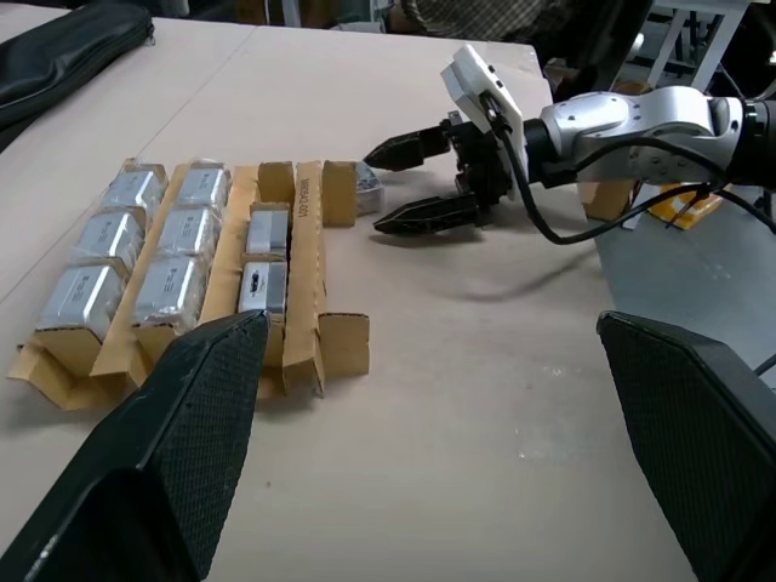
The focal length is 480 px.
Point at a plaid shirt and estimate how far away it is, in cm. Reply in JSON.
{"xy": [515, 21], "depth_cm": 83.6}
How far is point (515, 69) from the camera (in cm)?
58.7
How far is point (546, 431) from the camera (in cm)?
23.4
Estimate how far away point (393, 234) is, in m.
0.341
